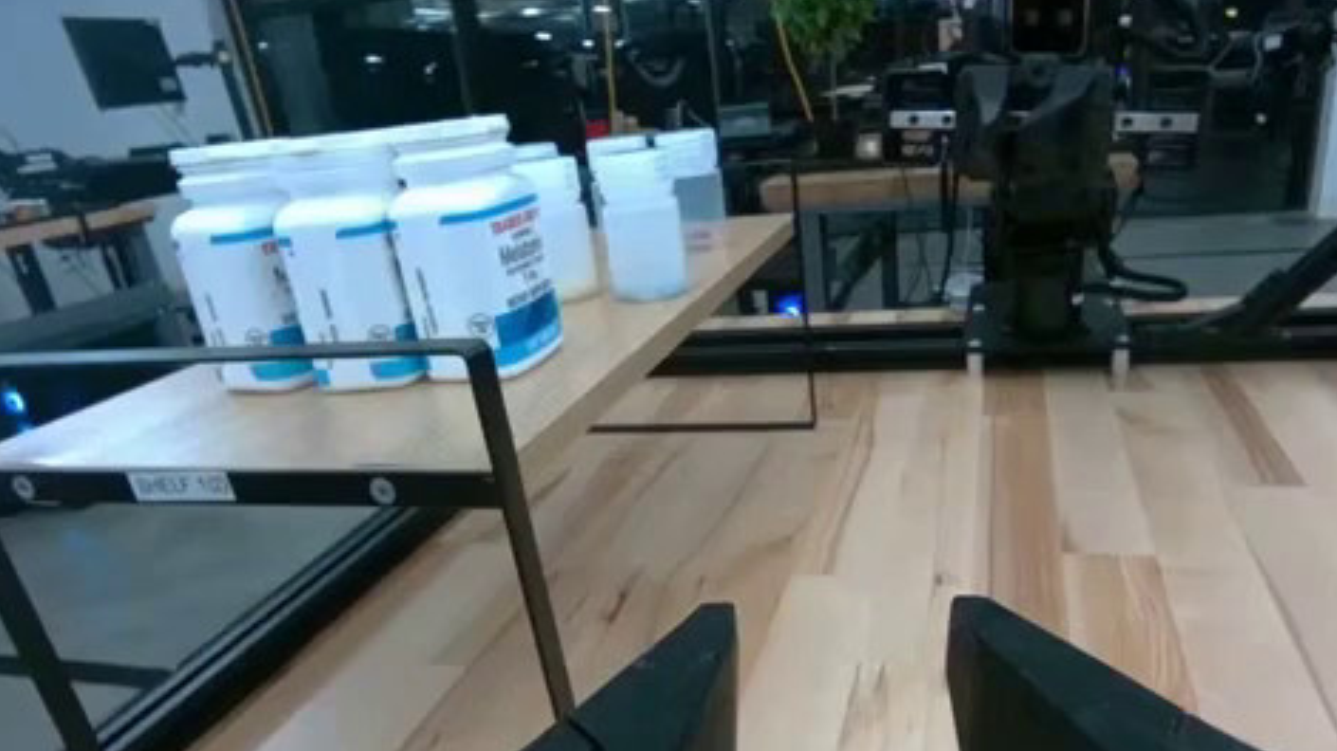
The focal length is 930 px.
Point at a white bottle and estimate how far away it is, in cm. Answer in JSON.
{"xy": [465, 211], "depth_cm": 28.1}
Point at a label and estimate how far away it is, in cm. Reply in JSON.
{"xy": [160, 487], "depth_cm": 25.9}
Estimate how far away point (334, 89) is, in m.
4.136
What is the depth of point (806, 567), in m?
0.470
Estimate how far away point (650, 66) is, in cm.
376.9
